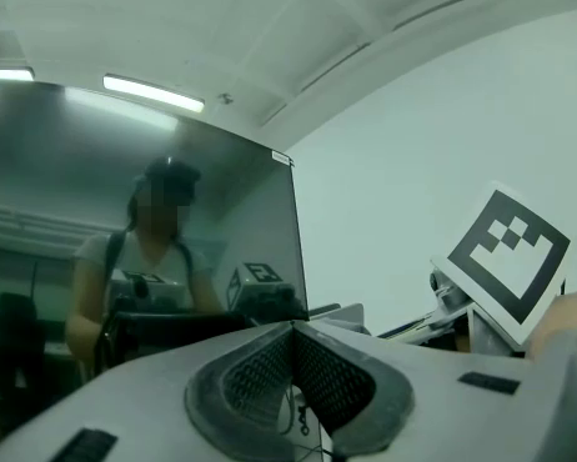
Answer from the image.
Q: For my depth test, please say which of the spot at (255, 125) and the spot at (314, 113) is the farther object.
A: The spot at (255, 125).
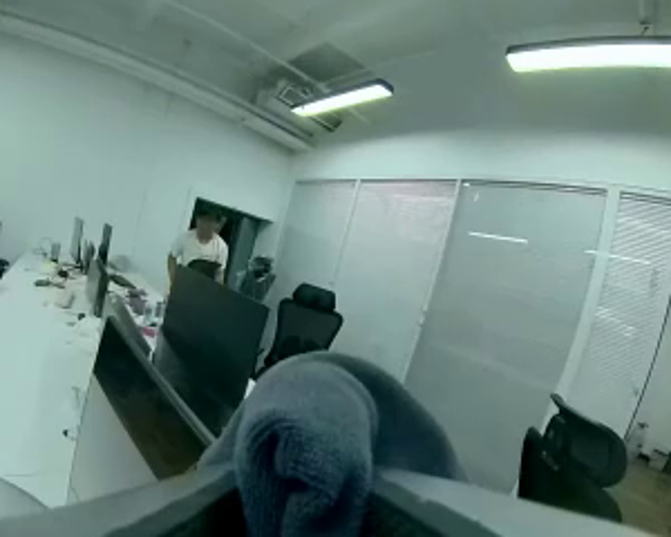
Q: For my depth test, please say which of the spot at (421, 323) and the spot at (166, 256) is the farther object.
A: The spot at (166, 256).
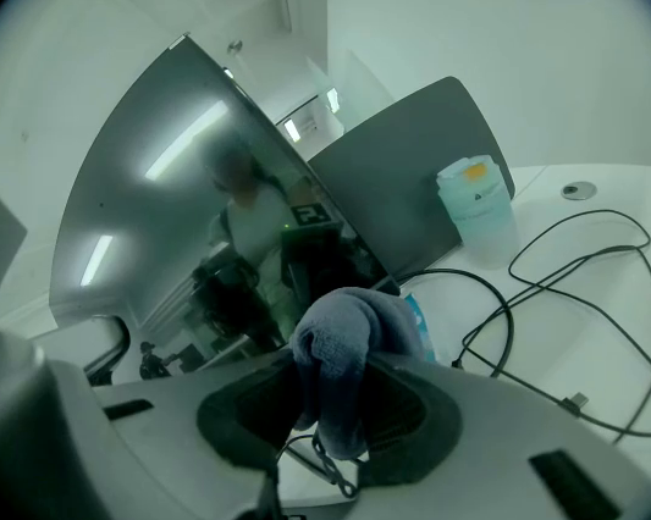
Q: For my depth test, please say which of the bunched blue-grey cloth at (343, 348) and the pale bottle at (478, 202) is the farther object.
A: The pale bottle.
